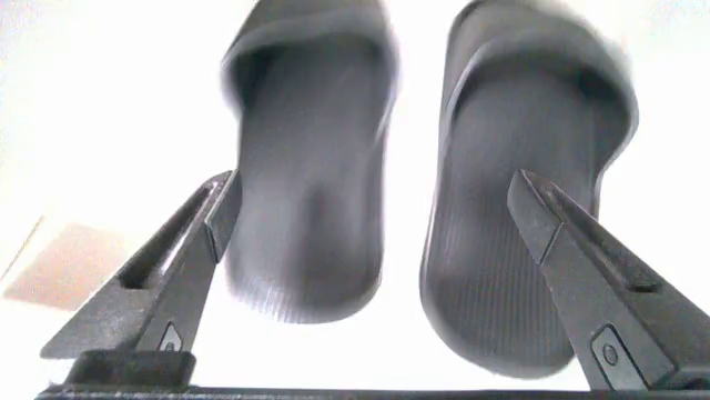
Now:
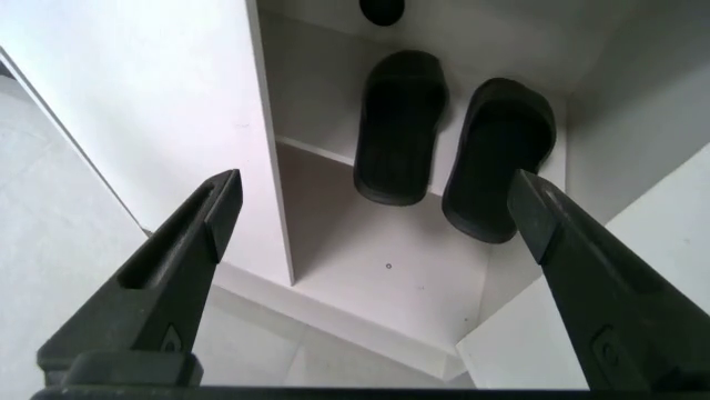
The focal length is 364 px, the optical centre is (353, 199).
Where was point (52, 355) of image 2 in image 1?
on the gripper
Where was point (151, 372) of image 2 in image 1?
on the gripper
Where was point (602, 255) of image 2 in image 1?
on the gripper
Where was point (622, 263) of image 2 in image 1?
on the gripper
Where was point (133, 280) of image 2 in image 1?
on the gripper
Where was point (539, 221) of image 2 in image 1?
on the gripper
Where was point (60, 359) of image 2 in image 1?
on the gripper
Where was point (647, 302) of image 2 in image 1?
on the gripper
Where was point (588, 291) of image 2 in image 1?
on the gripper
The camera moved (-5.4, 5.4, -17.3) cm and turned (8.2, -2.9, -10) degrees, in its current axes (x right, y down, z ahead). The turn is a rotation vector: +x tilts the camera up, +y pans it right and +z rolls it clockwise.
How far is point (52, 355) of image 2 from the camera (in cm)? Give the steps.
Same point in image 1: it moves with the camera, so can't triangulate
Depth ≈ 6.2 cm
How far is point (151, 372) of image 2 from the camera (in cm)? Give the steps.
Same point in image 1: it moves with the camera, so can't triangulate
Depth ≈ 5.8 cm
